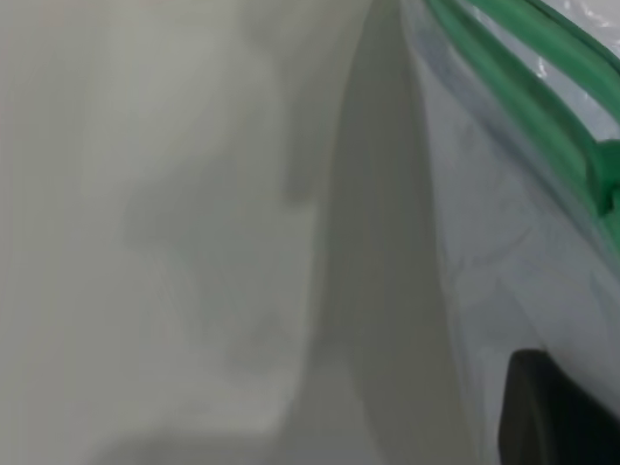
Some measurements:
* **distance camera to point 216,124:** 291 mm
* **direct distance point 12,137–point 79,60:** 40 mm
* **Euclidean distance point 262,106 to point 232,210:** 46 mm
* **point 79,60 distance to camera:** 283 mm
